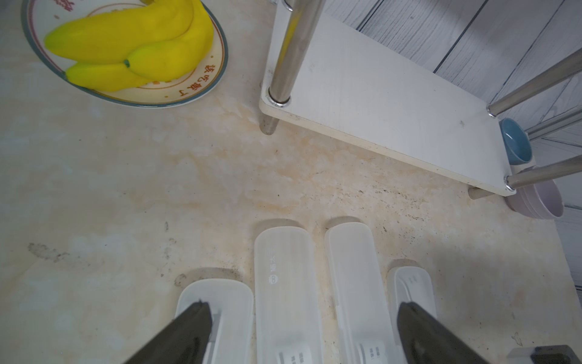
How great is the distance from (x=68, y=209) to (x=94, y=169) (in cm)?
4.2

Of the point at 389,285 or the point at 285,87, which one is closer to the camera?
the point at 285,87

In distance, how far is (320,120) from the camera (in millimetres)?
257

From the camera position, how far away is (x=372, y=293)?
278 millimetres

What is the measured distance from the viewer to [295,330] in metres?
0.24

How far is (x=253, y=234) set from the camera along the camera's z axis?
9.97 inches

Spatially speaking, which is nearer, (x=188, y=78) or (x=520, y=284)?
(x=188, y=78)

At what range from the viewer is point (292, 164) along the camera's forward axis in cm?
30.0

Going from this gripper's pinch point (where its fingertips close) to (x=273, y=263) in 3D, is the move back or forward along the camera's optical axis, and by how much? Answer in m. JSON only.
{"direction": "forward", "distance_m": 0.147}

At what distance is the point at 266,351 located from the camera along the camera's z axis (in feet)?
0.74

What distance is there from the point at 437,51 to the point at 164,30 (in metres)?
0.54

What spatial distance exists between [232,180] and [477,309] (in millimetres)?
460

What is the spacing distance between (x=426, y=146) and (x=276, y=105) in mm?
244

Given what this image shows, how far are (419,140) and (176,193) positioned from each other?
13.81 inches

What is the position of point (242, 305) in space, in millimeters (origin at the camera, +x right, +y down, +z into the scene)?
(-61, 115, 221)

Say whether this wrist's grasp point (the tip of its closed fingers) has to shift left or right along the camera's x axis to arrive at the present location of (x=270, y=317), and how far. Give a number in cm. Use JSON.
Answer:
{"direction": "left", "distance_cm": 3.1}

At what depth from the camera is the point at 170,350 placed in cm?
6.8

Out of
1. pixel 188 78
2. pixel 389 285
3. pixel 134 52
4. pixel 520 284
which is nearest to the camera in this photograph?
pixel 134 52

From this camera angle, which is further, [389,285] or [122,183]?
[389,285]

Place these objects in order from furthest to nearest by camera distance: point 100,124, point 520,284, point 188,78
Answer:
1. point 520,284
2. point 188,78
3. point 100,124

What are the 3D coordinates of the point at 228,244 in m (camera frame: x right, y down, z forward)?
(-0.082, 0.057, 0.239)

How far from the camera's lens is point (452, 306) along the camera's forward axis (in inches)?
13.35

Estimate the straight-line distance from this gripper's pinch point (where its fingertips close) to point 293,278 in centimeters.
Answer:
15.9

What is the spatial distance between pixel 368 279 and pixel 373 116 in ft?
0.71

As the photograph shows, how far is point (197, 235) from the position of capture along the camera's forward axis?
0.23 metres

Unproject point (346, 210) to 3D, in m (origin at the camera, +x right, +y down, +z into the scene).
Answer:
(0.074, 0.025, 0.314)

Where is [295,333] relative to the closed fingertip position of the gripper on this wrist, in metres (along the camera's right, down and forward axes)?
(-0.004, 0.103, 0.143)
